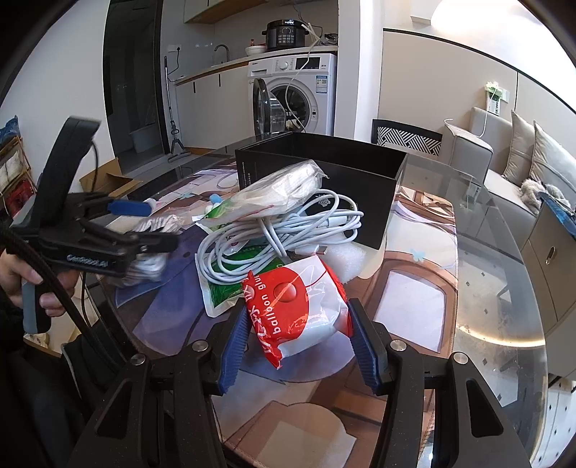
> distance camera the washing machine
about 1.060 meters
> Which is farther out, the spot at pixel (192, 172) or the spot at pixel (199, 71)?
the spot at pixel (199, 71)
